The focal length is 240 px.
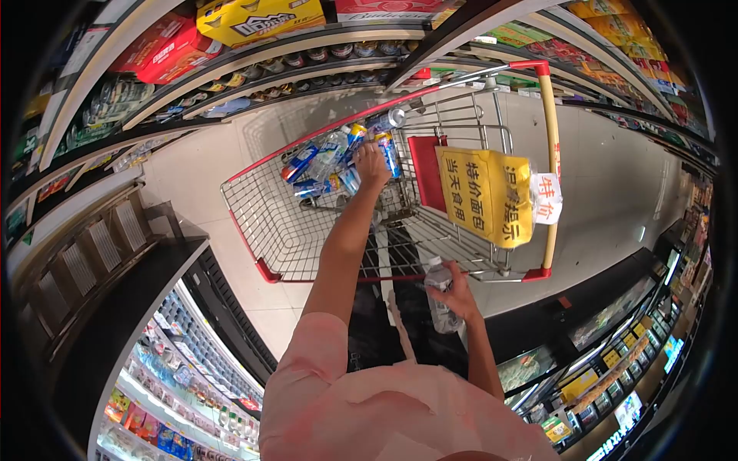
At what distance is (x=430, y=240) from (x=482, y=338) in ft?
1.209

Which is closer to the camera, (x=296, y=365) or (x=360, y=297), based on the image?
(x=296, y=365)

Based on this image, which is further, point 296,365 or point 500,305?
point 500,305

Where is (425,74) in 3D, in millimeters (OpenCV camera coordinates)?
(228, -634, 785)

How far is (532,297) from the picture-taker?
1.894 m

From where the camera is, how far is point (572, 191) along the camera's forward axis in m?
1.522

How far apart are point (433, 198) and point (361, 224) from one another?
31.0 cm

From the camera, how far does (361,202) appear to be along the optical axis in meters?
0.509

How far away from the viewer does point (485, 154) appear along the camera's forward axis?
41.3cm

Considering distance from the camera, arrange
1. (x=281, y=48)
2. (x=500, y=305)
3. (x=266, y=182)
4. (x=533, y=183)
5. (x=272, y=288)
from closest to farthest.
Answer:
(x=533, y=183) < (x=281, y=48) < (x=266, y=182) < (x=272, y=288) < (x=500, y=305)

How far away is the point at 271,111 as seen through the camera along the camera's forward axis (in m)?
1.082

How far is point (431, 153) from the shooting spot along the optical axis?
59.4 centimetres

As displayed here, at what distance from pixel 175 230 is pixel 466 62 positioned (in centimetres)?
206.3

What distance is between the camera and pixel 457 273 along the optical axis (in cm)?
52.2

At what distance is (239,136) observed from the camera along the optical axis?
1143 millimetres

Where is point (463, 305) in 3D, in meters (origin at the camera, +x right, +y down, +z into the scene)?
(0.212, 0.167, 0.482)

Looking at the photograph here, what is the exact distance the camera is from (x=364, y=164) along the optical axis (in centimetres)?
65.1

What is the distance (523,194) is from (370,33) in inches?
17.66

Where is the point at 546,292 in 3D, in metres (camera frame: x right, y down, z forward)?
(1.805, 0.627, 1.836)

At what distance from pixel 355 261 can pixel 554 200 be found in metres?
0.399

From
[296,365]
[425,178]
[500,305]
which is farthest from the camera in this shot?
[500,305]

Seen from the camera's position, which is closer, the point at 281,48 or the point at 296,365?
the point at 296,365

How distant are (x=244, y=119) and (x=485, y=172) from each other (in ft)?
4.038
